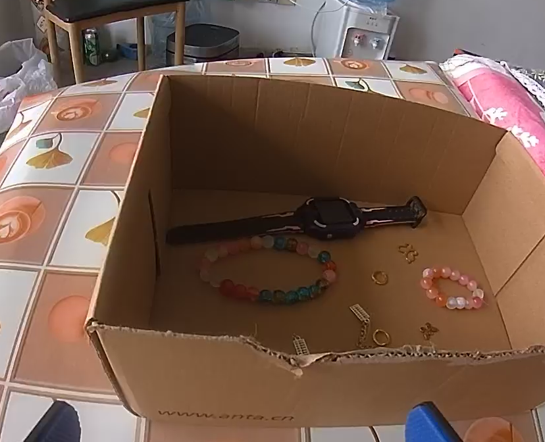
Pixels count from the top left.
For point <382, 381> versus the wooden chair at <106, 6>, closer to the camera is point <382, 381>.
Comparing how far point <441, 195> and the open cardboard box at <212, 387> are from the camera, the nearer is the open cardboard box at <212, 387>.
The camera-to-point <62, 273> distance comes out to 27.6 centimetres.
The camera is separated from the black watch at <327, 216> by 33.2 centimetres.
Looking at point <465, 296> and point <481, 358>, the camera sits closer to point <481, 358>.
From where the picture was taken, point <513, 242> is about 30.4 centimetres away.
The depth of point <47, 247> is 29.1 centimetres.
